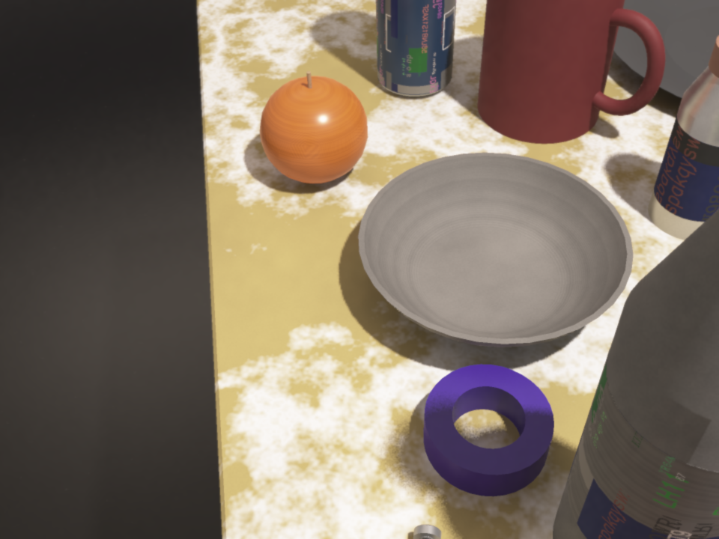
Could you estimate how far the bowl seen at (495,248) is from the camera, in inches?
Approx. 17.1 inches

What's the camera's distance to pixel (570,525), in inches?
Approx. 11.5 inches

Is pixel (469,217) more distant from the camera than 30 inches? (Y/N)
N

